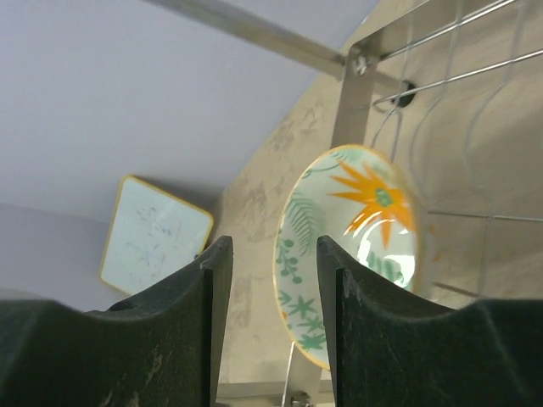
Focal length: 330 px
So which is further, point column 513, row 32 or point column 402, row 108?

point column 402, row 108

I want to know how far point column 132, row 70 is from the camera.

45.1 centimeters

Find the distance between point column 367, row 53 and point column 277, row 160.

27.2 centimeters

What's the distance between point column 513, row 32 and point column 192, row 223?

60.5 centimeters

From the camera, how far is point column 367, row 53?

25.4 centimeters

How far away does point column 192, row 223 sit from the point where this was shot?

70.0 centimeters

